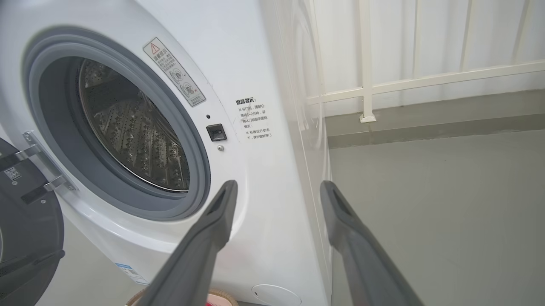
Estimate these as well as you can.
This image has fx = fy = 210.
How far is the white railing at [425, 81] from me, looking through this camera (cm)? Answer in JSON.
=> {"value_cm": 81.9}
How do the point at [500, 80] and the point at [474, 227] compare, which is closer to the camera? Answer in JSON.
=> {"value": "point at [474, 227]"}
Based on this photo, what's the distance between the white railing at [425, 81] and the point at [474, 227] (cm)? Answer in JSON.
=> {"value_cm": 58.4}
